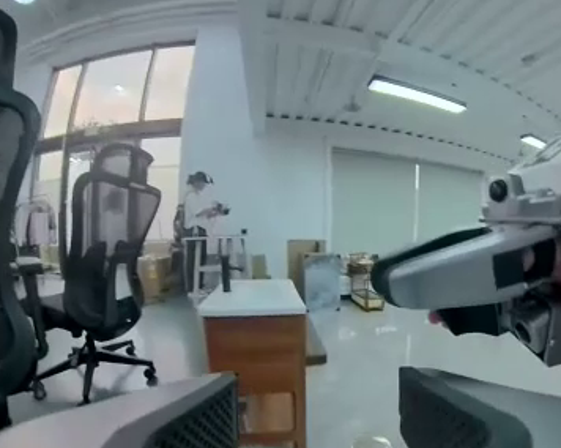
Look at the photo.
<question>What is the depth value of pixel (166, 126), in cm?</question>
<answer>About 390.9 cm</answer>
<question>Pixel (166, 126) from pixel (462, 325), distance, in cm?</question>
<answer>About 464.8 cm</answer>
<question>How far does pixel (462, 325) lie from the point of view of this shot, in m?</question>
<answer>About 0.134 m</answer>
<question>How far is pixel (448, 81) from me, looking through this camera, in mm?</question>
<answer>About 2109 mm</answer>
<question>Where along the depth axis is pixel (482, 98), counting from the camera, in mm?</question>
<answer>About 2195 mm</answer>
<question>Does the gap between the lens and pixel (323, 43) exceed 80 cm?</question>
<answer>Yep</answer>
